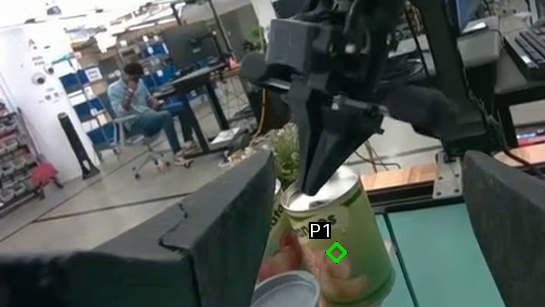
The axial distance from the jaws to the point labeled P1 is 15 centimetres.
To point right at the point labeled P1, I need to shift 1 centimetre left and 16 centimetres down.
